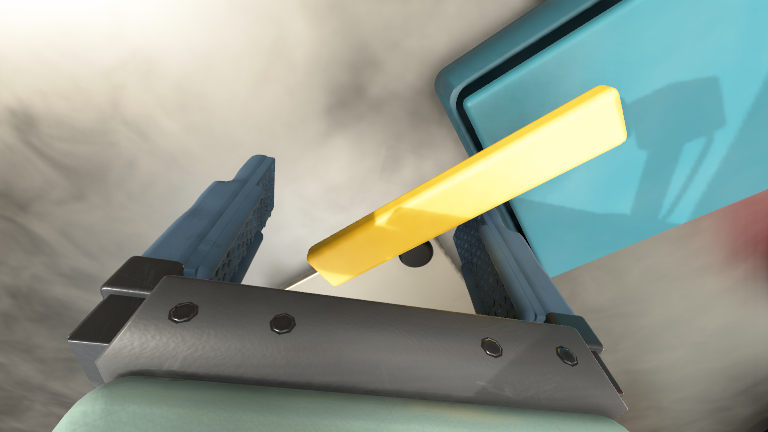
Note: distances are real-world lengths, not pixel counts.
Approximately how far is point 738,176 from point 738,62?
0.063 m

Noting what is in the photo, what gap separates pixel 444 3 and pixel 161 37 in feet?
0.518

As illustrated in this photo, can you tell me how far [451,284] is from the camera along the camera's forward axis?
0.871 ft

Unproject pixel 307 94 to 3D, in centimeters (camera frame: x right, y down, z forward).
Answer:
(-4.7, -7.5, 18.8)

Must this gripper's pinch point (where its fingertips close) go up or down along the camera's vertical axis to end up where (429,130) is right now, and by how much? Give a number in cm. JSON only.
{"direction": "up", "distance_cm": 4.9}

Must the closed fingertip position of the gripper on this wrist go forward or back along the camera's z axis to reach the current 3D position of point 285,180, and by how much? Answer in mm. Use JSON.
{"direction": "forward", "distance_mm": 67}

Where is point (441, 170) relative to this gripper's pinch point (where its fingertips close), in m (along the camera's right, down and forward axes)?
(0.047, -0.025, 0.066)

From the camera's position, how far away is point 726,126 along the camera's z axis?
0.465 ft

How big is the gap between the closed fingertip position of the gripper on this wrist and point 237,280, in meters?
0.072

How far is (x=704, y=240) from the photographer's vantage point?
262 mm

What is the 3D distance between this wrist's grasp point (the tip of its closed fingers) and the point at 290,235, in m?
0.119

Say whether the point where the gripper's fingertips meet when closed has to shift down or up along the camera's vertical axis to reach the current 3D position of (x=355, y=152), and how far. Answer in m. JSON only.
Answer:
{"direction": "up", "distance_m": 0.036}

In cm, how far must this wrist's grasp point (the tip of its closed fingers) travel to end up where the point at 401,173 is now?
7.2

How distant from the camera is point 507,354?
0.064 meters

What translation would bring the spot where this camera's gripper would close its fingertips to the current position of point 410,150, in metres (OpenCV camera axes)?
(0.024, -0.038, 0.057)

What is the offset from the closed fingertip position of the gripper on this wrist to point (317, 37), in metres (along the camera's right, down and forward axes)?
(-0.031, -0.093, 0.019)

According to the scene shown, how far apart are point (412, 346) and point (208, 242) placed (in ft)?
0.208

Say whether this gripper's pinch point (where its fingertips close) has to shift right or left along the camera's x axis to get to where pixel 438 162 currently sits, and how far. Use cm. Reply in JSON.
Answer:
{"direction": "right", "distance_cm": 4.5}

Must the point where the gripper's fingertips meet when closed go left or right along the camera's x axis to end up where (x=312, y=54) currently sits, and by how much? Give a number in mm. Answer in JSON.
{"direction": "left", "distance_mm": 35}

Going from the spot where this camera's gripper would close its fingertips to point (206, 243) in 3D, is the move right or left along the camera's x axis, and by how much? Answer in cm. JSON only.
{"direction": "left", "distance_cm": 4.4}
